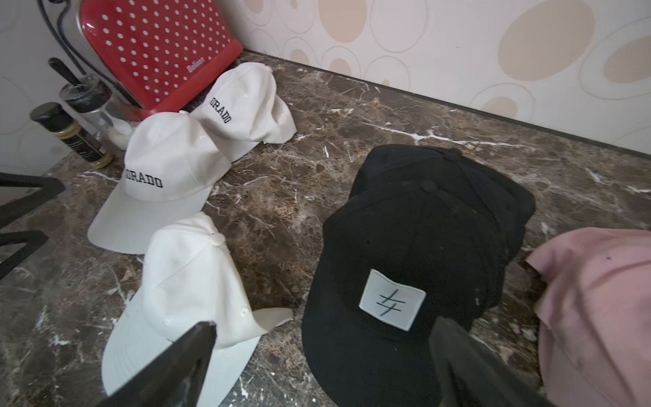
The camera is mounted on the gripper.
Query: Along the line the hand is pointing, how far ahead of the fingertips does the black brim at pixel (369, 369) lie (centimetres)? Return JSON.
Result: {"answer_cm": 7.2}
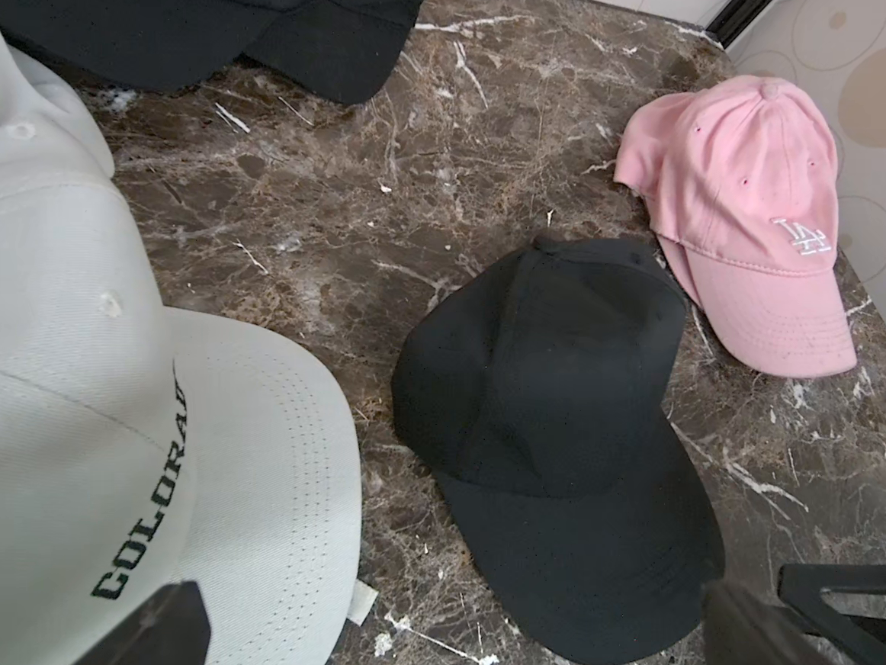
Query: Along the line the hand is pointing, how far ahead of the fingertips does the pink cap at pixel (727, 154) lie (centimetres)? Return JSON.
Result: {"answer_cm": 36.4}
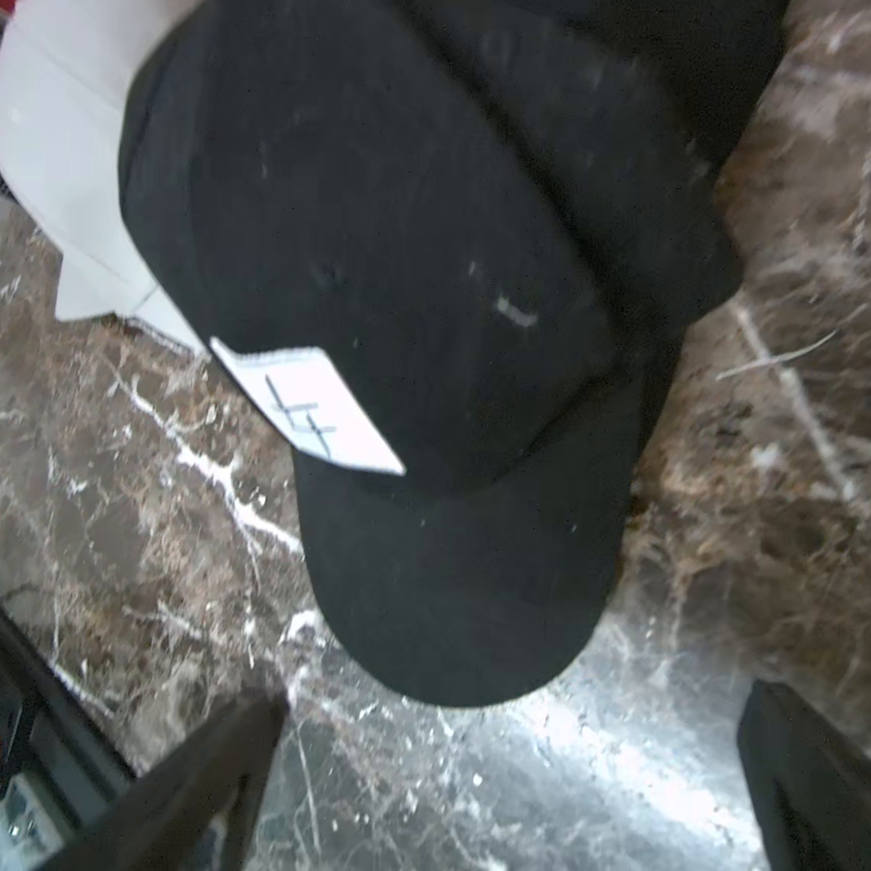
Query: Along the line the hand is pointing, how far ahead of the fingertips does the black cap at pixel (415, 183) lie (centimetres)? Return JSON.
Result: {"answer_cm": 5.7}
